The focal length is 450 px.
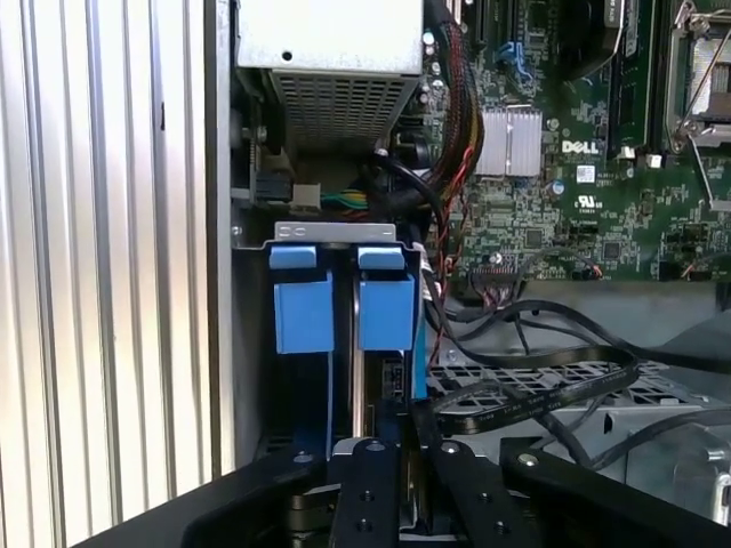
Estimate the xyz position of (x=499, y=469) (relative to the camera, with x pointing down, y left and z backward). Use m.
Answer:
(0.040, -0.028, -0.094)

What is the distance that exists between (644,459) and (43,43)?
0.431m

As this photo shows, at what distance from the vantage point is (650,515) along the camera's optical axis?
78 millimetres

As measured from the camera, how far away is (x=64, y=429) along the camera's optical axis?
30.5cm

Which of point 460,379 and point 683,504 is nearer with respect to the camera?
point 683,504

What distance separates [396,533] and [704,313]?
14.58 inches

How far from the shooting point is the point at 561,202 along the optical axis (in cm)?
31.2

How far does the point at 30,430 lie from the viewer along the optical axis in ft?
0.992

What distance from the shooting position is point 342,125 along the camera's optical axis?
219 millimetres

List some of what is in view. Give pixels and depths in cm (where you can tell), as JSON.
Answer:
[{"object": "perforated metal cage", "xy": [514, 378]}, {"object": "silver heatsink", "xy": [507, 142], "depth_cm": 30.0}, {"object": "green motherboard", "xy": [604, 218], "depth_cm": 31.7}, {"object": "disk carrier", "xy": [419, 354]}, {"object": "grey power supply box", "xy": [331, 67], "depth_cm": 15.0}]

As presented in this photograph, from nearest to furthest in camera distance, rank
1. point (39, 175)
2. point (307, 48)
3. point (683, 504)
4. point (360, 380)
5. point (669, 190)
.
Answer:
point (307, 48)
point (360, 380)
point (683, 504)
point (39, 175)
point (669, 190)

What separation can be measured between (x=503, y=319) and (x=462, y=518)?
252 millimetres

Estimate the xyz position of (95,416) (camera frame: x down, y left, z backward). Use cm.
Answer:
(9.3, 18.5, -30.7)

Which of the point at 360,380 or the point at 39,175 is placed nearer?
the point at 360,380

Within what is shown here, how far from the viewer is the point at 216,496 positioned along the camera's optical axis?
0.086 m

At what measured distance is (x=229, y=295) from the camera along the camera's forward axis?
15.2 cm

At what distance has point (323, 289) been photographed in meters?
0.167

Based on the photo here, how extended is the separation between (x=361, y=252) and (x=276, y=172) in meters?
0.060
